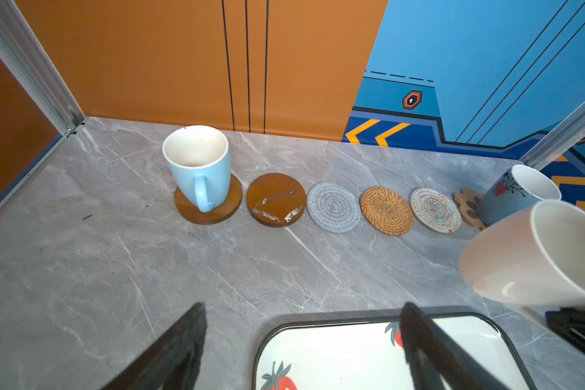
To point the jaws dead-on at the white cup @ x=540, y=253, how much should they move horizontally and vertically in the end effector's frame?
18.9 cm to the right / 3.0 cm down
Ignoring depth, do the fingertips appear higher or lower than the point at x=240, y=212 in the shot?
lower
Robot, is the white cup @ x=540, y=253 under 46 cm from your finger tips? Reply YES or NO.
YES
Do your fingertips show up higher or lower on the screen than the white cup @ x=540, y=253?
lower
